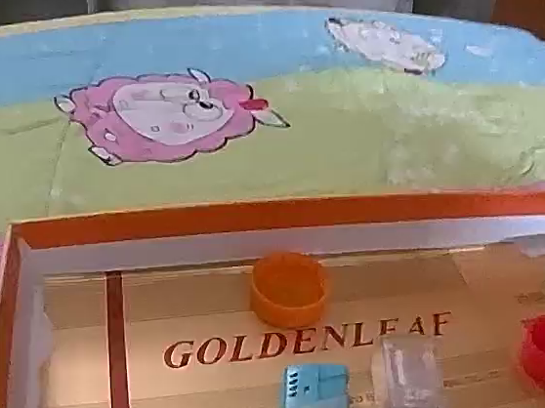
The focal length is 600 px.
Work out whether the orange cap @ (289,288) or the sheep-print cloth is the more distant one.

the sheep-print cloth

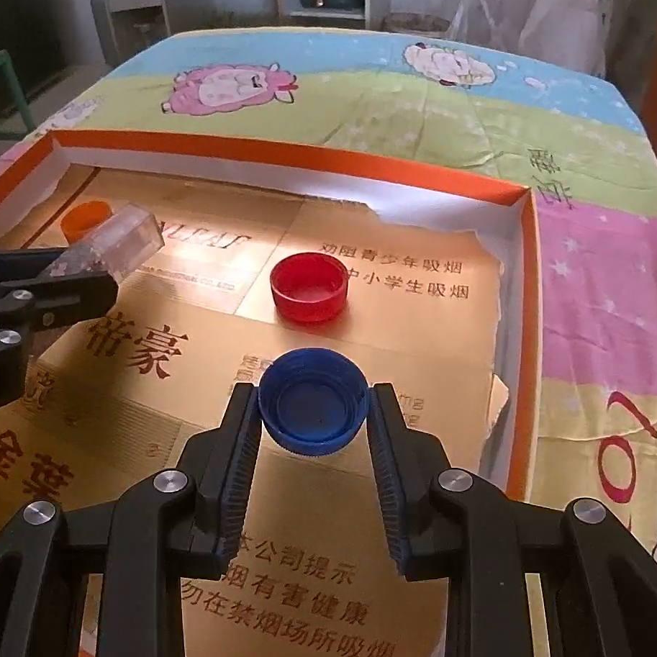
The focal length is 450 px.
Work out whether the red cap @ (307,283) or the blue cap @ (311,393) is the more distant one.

the red cap

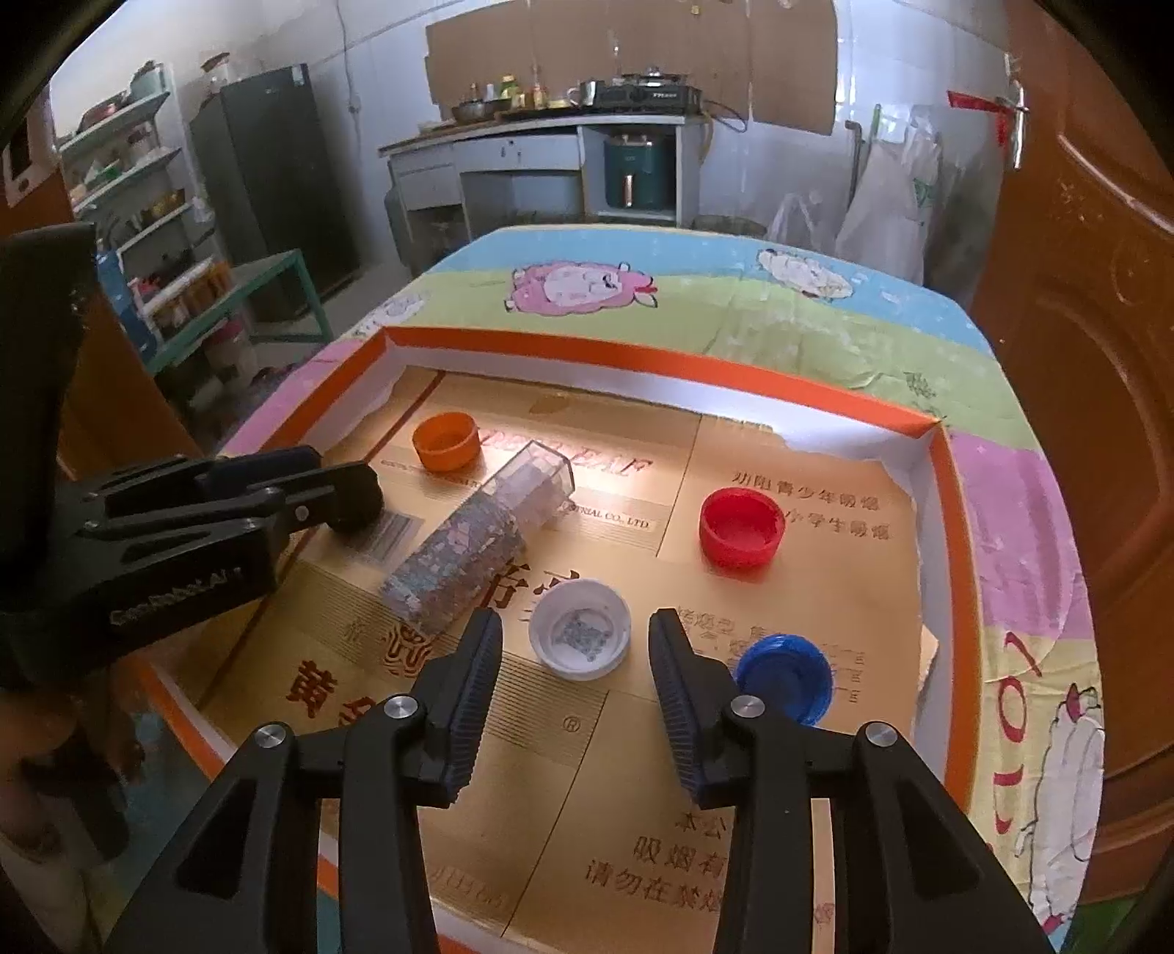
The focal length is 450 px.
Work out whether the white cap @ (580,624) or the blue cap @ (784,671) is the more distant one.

the white cap

